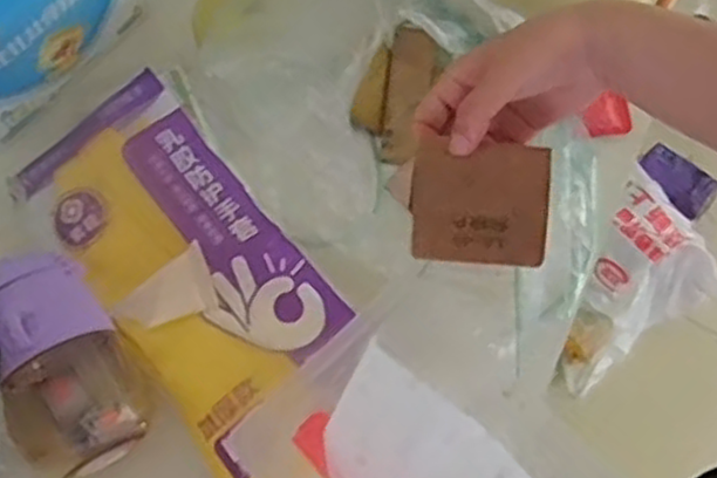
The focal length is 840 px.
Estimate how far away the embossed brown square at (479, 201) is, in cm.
46.4
